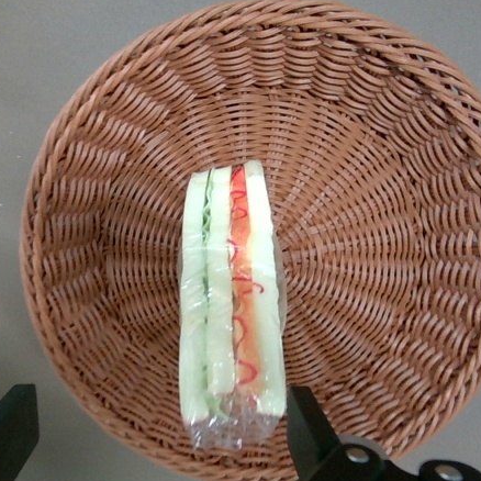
(1) Report the distance the sandwich at column 233, row 305 lies ahead of the fingertips along the gripper's heading. In centimetres, please. Roughly is fine.
Solution: 5 centimeters
(2) To point the jaws dead-on at the sandwich at column 233, row 305, how much should they move horizontally and vertically in the gripper's own frame in centimetres? Roughly is fine.
Solution: right by 3 centimeters, up by 2 centimeters
(3) Compute the up-down displacement of the basket at column 392, row 207 from the gripper's pointing axis in the end effector's frame. In centimetres, please. Roughly is fine.
Solution: up by 6 centimeters
(4) How far forward until the jaws are level with the basket at column 392, row 207 in centimetres? Roughly is fine.
Solution: 12 centimeters
